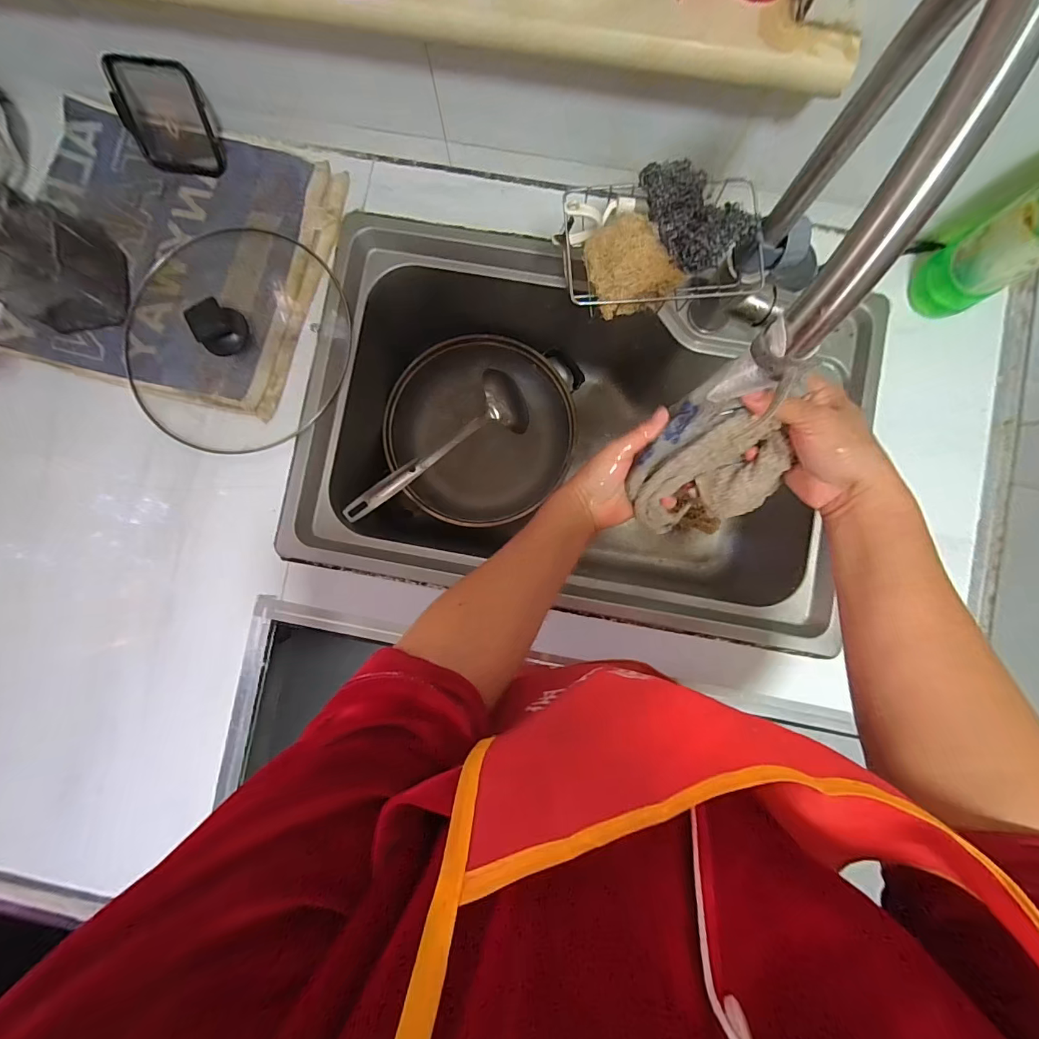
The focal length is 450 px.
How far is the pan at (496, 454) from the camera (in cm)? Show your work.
Opposite edges: (382, 432), (575, 432)
Physical span ≈ 31.4 cm
Apparent span = 575 − 382 = 193 px
Depth = focal length × physical span / apparent span = 450 × 31.4 / 193 = 73.2 cm
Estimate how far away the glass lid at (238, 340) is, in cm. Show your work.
Opposite edges: (123, 340), (353, 340)
Physical span ≈ 27.5 cm
Apparent span = 353 − 123 = 230 px
Depth = focal length × physical span / apparent span = 450 × 27.5 / 230 = 53.8 cm
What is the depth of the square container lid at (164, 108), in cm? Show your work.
Opposite edges: (103, 55), (220, 176)
Physical span ≈ 20.1 cm
Apparent span = √((220 − 103)² + (176 − 55)²) = 168 px
Depth = focal length × physical span / apparent span = 450 × 20.1 / 168 = 53.8 cm
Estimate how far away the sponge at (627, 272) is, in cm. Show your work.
Opposite edges: (606, 223), (659, 307)
Physical span ≈ 9.3 cm
Apparent span = √((659 − 606)² + (307 − 223)²) = 99 px
Depth = focal length × physical span / apparent span = 450 × 9.3 / 99 = 42.3 cm
